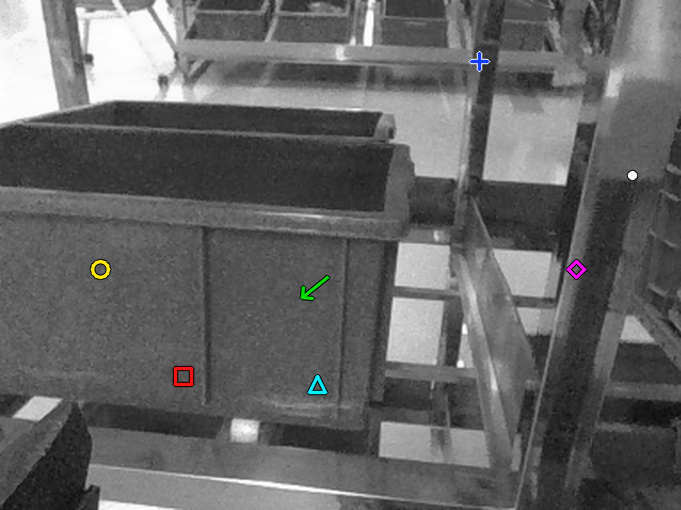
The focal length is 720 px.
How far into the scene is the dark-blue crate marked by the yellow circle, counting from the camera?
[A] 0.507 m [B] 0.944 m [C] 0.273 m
[A] 0.507 m

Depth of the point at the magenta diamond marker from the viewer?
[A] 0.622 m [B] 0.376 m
[B] 0.376 m

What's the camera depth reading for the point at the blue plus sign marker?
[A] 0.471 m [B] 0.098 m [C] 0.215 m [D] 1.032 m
[D] 1.032 m

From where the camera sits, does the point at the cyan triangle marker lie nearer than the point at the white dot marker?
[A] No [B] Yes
[A] No

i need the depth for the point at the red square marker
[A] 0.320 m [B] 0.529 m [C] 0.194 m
[B] 0.529 m

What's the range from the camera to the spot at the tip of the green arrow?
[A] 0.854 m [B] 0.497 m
[B] 0.497 m

